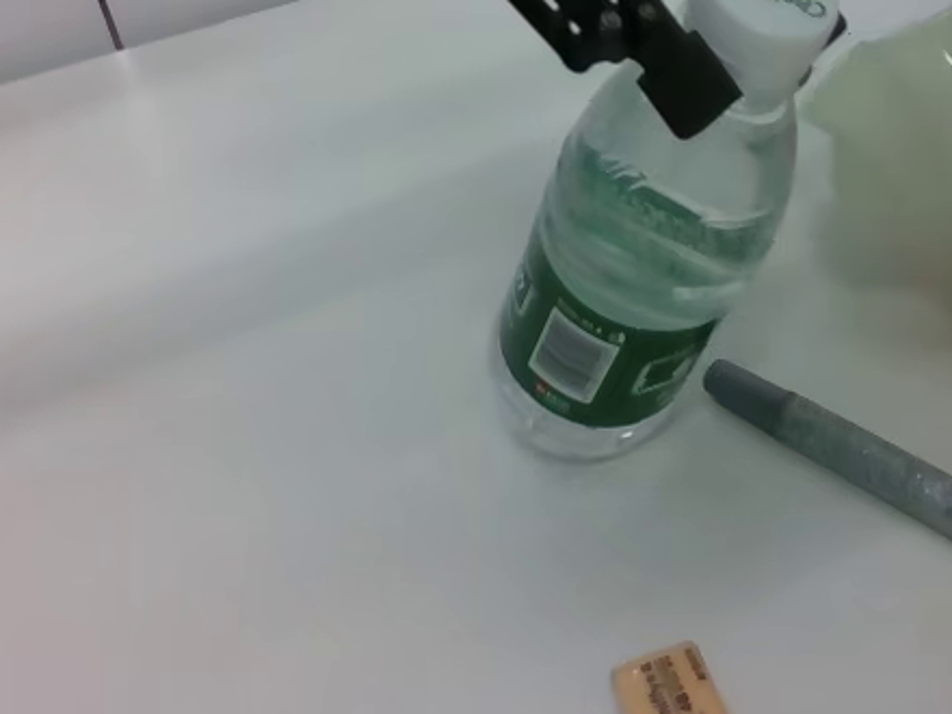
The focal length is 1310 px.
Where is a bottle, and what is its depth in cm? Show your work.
Location: (656, 226)
Edge pixels: (561, 157), (770, 241)
Span in pixels = sqrt((770 - 561)^2 + (241 - 157)^2) = 225 px
Real span ≈ 5.9 cm
Depth = focal length * real span / span in pixels = 1310 * 5.9 / 225 = 34.4 cm
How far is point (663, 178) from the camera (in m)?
0.327
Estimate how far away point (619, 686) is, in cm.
31.2
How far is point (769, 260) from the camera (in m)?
0.490
